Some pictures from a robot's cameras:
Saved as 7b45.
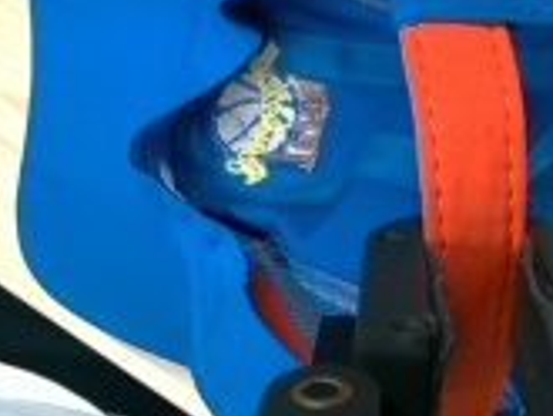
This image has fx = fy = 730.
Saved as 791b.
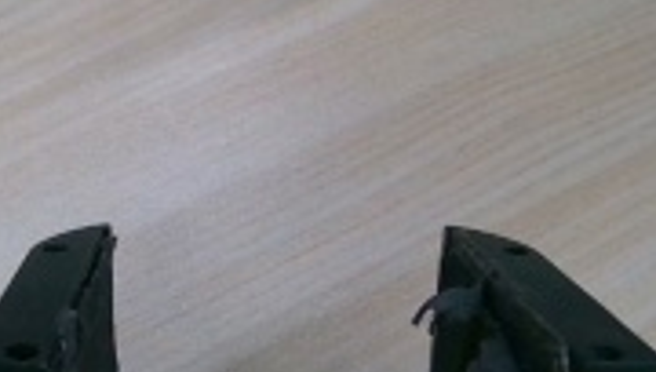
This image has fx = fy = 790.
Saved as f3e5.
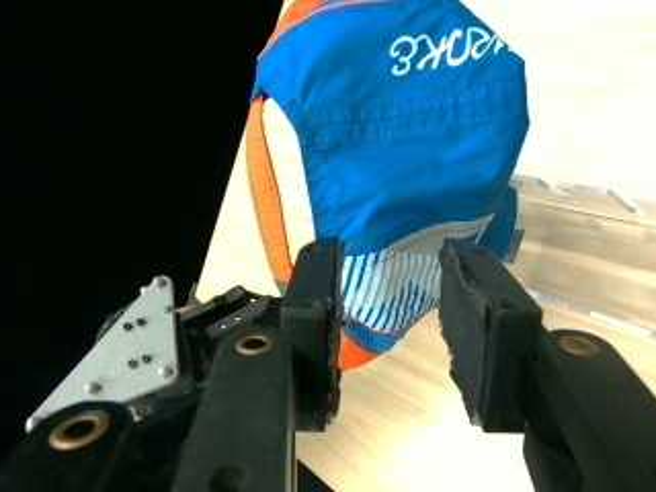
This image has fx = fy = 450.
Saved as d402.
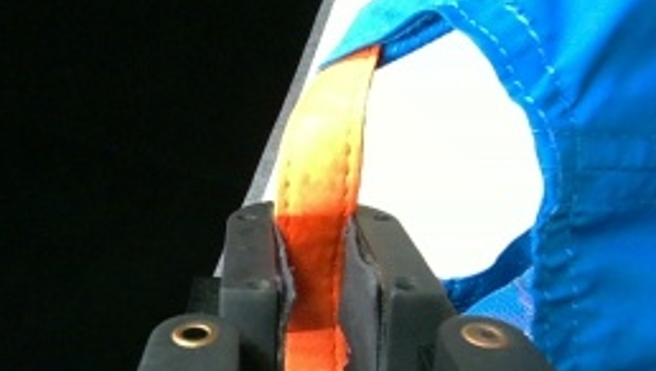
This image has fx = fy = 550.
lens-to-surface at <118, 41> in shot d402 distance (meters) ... 1.053
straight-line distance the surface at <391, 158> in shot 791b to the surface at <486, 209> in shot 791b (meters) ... 0.020
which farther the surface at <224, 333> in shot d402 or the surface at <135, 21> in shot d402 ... surface at <135, 21> in shot d402
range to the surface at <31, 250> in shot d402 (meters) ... 1.118
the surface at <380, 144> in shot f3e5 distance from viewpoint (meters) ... 0.160
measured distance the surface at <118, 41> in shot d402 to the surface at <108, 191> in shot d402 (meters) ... 0.323
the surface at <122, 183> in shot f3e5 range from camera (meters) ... 1.050
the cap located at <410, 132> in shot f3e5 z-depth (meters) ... 0.159
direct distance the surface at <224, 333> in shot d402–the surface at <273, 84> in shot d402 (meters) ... 1.242
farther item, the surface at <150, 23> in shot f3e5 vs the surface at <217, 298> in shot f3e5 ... surface at <150, 23> in shot f3e5
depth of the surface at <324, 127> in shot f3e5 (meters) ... 0.160
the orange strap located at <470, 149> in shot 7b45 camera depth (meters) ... 0.096
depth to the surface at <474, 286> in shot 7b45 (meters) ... 0.101
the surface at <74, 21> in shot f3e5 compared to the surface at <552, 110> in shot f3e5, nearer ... surface at <552, 110> in shot f3e5
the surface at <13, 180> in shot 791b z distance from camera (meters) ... 0.137
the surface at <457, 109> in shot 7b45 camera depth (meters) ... 0.096
